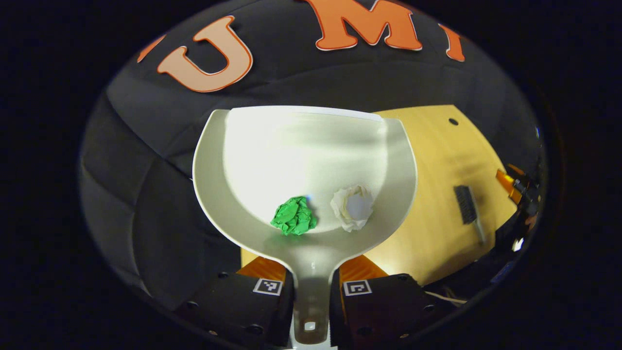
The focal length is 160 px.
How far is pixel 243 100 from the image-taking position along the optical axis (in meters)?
0.349

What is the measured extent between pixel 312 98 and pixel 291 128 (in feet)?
0.999

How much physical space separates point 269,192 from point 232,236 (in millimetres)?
64

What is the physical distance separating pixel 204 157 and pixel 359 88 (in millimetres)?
429

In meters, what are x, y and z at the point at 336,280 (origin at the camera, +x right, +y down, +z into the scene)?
(0.016, 0.073, 0.076)

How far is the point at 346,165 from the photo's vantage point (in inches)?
6.22

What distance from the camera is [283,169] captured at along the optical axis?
0.153m

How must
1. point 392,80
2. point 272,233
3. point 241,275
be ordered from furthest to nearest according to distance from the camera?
point 392,80
point 272,233
point 241,275

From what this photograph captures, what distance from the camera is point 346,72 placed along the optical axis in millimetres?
302

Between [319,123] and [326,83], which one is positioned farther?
[326,83]

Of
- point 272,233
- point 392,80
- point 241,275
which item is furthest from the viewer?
point 392,80

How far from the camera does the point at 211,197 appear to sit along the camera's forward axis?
0.112 meters

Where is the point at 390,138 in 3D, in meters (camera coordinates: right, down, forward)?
(0.092, -0.051, 0.156)

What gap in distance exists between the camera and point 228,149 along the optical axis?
0.150 m

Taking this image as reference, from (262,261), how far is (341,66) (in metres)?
0.437

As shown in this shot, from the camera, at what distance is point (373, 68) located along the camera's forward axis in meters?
0.284

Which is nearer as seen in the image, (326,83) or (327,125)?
(327,125)

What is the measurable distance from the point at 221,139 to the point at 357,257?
184 millimetres

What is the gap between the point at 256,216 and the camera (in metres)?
0.140

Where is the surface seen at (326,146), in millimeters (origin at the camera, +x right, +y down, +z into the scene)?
(17, -37, 158)

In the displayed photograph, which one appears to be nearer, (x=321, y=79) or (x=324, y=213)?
(x=324, y=213)

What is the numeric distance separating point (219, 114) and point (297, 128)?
0.092 m

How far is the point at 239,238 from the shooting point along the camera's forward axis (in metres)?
0.098
